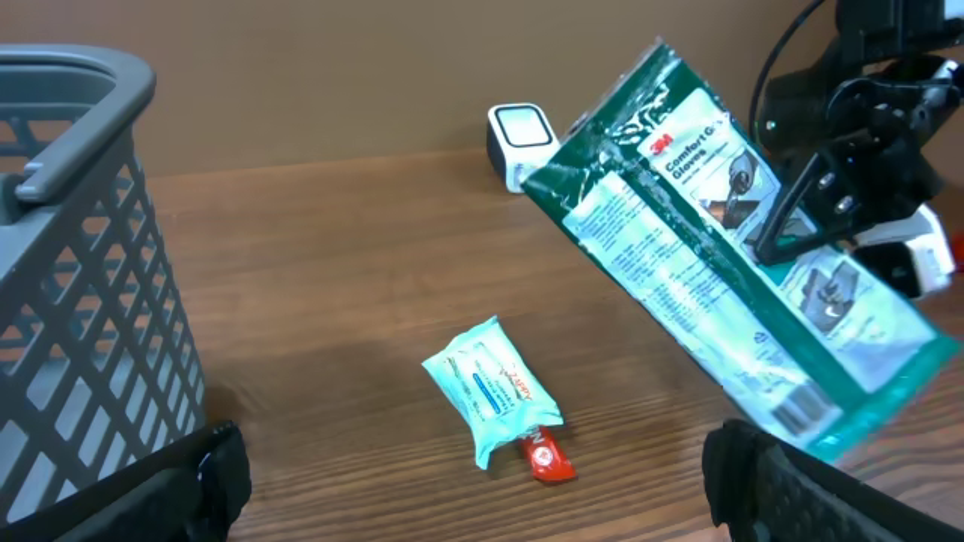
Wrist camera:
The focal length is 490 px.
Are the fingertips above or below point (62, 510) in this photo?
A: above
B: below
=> A
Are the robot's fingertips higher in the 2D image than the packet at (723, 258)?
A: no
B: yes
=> A
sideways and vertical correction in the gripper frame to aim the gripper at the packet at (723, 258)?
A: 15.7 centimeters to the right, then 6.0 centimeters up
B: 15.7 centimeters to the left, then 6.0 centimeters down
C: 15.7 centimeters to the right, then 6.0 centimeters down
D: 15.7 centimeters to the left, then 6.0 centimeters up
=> C
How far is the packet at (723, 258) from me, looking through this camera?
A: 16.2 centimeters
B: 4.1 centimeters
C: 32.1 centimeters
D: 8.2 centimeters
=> C
